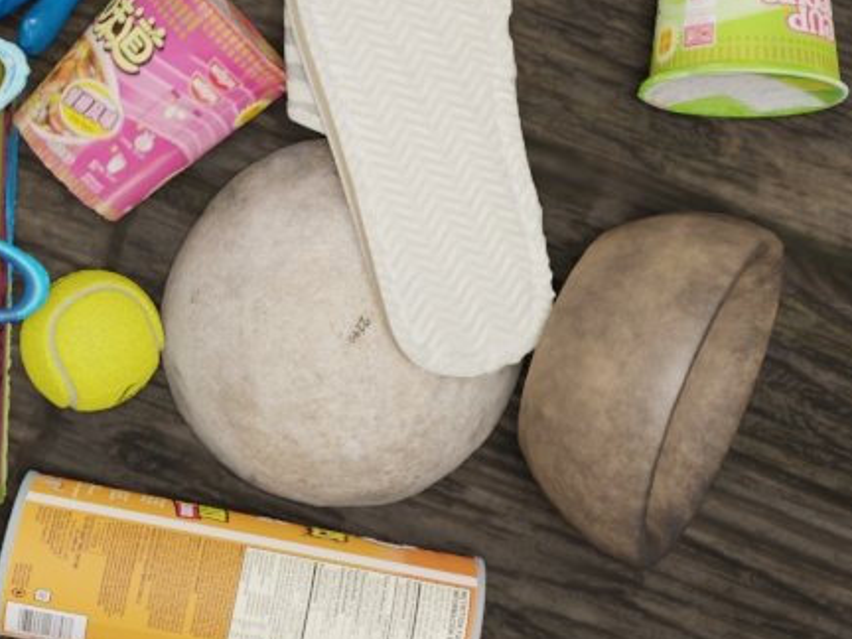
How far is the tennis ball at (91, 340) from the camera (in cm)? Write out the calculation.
Edges: (19, 340), (164, 340)
Real span ≈ 6.8 cm
Apparent span = 164 - 19 = 145 px
Focal length ≈ 1810 px
Depth = focal length × real span / apparent span = 1810 × 6.8 / 145 = 84.9 cm
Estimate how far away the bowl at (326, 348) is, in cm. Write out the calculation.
Edges: (210, 200), (447, 476)
Real span ≈ 17.1 cm
Apparent span = √((447 - 210)² + (476 - 200)²) = 364 px
Depth = focal length × real span / apparent span = 1810 × 17.1 / 364 = 85.0 cm
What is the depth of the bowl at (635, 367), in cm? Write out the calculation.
Edges: (721, 215), (590, 543)
Real span ≈ 16.1 cm
Apparent span = √((721 - 590)² + (543 - 215)²) = 353 px
Depth = focal length × real span / apparent span = 1810 × 16.1 / 353 = 82.6 cm
